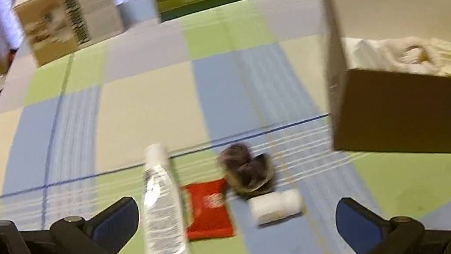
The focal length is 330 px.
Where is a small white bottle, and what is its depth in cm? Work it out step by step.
Pixel: (276, 208)
Endpoints: (251, 213), (302, 198)
Apparent size = sqrt((302 - 251)^2 + (213 - 198)^2) = 53 px
Physical size ≈ 5.1 cm
Distance from the camera = focal length * physical size / apparent size = 330 * 5.1 / 53 = 31.8 cm
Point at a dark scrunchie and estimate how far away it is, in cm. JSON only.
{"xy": [247, 172], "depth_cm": 31.3}
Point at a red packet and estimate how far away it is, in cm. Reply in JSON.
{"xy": [210, 211], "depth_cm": 30.6}
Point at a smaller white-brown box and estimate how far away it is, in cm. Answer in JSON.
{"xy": [70, 15], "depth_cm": 49.6}
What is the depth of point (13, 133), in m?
0.416
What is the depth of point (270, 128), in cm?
40.1
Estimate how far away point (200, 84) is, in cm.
46.3
